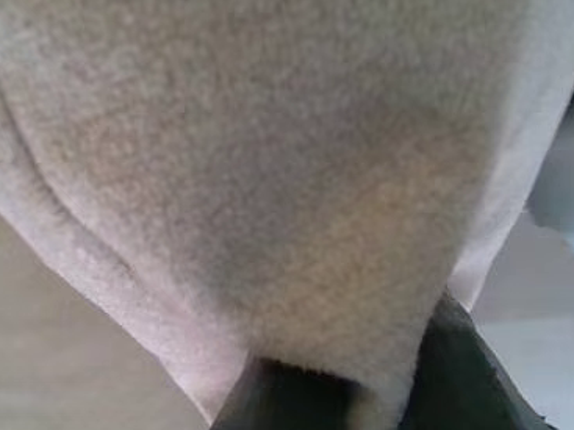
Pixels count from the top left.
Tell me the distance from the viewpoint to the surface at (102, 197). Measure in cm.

6.1 cm

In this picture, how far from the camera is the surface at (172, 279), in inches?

2.5 in

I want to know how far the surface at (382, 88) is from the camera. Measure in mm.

58 mm

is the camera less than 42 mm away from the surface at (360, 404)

no

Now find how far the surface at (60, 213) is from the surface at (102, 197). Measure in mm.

6 mm

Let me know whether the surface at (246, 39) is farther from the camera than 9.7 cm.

no

